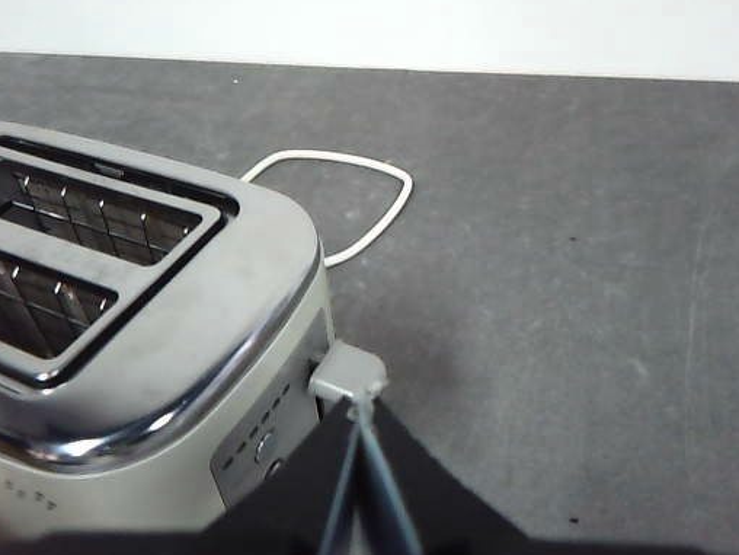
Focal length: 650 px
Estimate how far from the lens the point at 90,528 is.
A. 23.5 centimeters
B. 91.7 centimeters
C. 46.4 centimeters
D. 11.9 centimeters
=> A
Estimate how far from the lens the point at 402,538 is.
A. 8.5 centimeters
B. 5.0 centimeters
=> A
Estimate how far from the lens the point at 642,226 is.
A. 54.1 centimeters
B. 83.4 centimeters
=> A
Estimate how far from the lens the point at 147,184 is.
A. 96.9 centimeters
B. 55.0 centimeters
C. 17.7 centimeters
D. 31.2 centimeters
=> D
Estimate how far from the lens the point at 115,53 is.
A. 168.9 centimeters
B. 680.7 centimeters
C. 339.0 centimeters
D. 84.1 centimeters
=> D
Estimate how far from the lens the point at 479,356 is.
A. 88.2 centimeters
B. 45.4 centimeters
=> B
